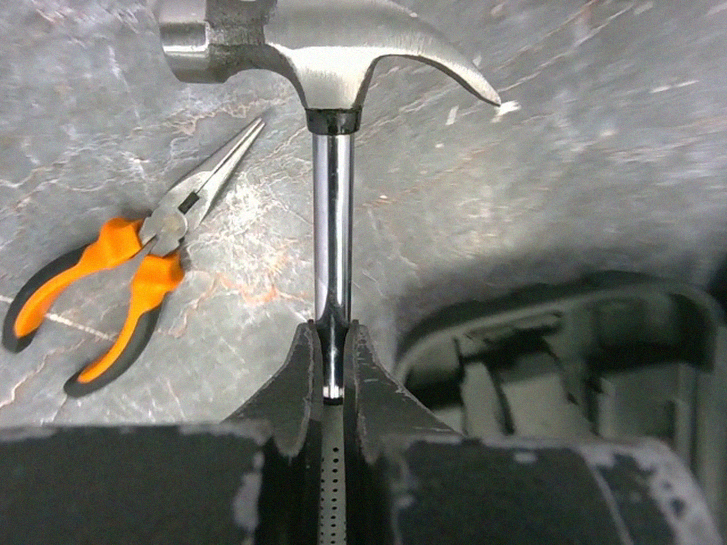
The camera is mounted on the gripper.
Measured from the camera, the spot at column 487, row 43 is 201 mm away.
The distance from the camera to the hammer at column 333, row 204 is 123 mm.
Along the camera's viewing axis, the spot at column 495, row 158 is 217 mm out.
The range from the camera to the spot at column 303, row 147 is 212 mm.
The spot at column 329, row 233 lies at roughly 126 mm from the camera.
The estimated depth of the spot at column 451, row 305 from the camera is 238 mm.
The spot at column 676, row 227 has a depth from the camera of 230 mm.
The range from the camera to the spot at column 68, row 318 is 234 mm.
